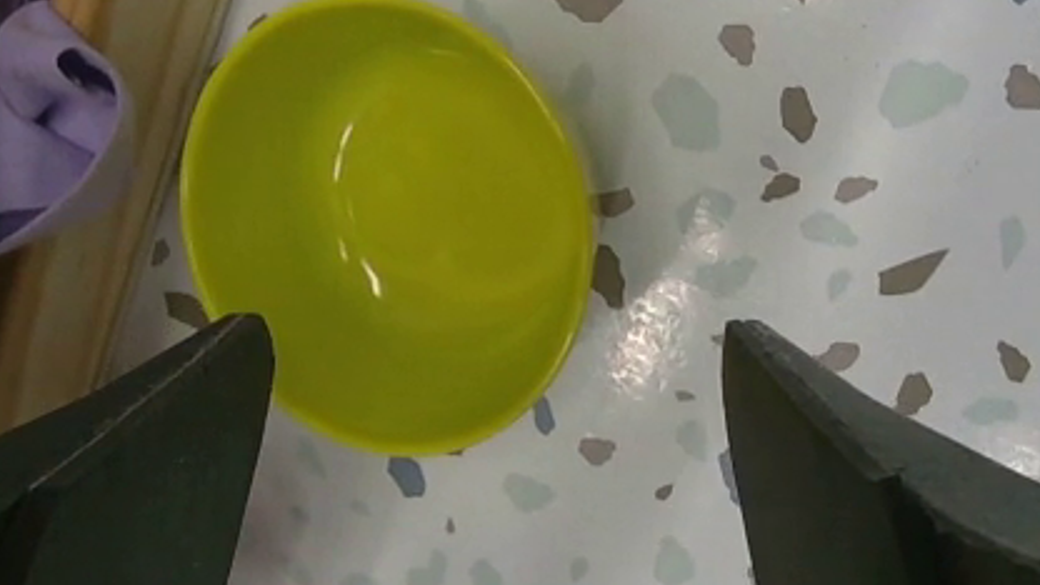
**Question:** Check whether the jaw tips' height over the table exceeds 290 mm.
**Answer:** no

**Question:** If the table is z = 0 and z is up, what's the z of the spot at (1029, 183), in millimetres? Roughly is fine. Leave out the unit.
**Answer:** 0

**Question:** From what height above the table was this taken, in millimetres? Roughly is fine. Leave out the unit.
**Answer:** 246

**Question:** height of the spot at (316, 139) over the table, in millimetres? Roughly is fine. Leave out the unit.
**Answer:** 19

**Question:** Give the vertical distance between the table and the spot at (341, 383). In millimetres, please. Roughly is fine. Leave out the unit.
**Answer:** 38

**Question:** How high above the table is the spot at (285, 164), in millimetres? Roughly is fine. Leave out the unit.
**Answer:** 28

